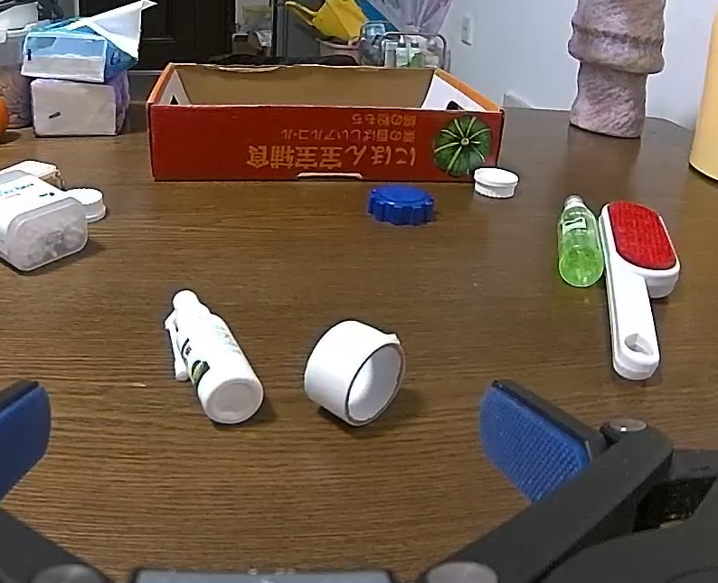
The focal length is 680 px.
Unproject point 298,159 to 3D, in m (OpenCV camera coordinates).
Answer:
(-0.053, -0.118, 0.599)

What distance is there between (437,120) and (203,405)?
0.393 m

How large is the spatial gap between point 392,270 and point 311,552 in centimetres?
25.1

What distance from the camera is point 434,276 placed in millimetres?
461

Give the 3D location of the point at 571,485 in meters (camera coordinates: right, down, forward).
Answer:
(0.029, 0.026, 0.085)

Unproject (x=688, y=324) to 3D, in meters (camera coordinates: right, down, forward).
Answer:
(0.226, 0.027, 0.423)

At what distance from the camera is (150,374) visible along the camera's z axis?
1.104 feet

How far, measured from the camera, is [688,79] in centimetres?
106.2

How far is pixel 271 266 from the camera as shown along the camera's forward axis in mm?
456

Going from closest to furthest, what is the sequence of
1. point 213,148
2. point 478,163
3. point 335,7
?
point 213,148 → point 478,163 → point 335,7

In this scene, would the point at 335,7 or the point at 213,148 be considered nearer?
the point at 213,148

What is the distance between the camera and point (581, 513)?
0.257ft

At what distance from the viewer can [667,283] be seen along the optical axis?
44.0 centimetres

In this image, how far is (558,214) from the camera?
58.2 cm

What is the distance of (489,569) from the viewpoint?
67 mm

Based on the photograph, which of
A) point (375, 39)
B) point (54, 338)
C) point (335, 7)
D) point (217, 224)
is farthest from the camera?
point (335, 7)

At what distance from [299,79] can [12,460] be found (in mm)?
725

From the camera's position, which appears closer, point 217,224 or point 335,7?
point 217,224

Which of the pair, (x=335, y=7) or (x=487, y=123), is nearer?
(x=487, y=123)

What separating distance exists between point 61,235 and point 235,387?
0.212 metres

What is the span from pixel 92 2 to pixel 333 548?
5.093m

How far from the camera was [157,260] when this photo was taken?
1.477ft

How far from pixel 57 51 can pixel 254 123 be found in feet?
0.903
